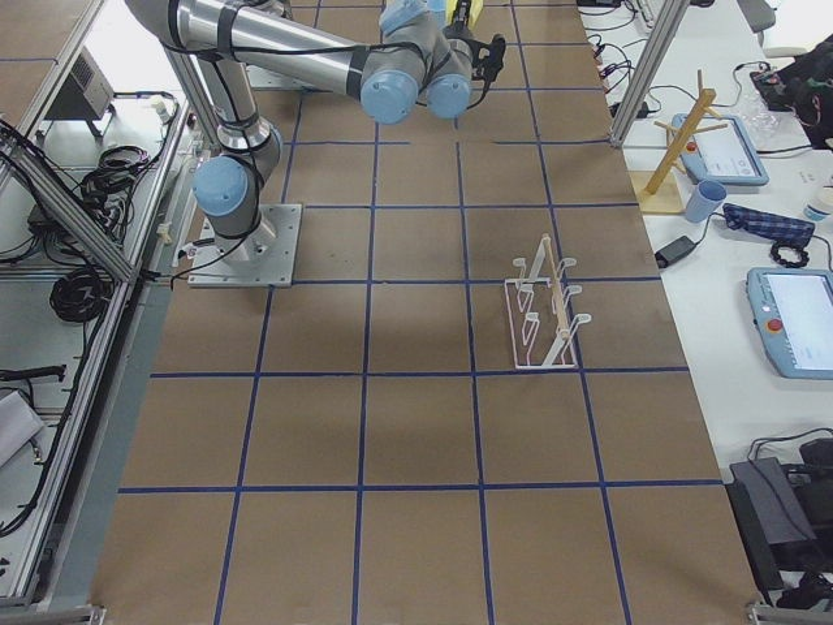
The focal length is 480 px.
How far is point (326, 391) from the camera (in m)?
1.046
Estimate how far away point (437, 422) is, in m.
1.009
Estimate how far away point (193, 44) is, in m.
0.714
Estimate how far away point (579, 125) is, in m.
1.454
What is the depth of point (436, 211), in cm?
129.2
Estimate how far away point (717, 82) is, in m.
1.669
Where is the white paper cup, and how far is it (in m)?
(812, 212), 1.329 m
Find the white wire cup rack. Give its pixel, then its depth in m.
(544, 330), 1.106 m
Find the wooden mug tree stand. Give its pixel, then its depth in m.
(660, 192), 1.400 m
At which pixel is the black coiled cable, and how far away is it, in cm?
(77, 296), 199.5 cm
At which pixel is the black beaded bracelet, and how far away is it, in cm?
(775, 254), 130.8 cm
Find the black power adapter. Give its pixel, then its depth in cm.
(669, 254), 128.4 cm
